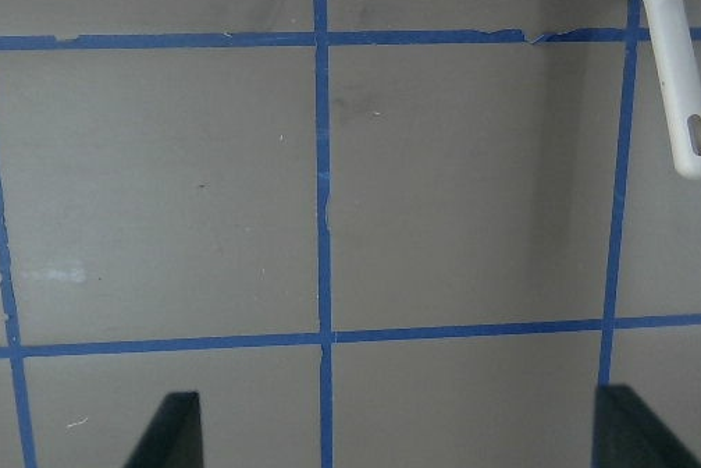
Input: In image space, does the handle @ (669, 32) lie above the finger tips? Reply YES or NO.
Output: YES
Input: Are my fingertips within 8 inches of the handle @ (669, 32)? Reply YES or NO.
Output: NO
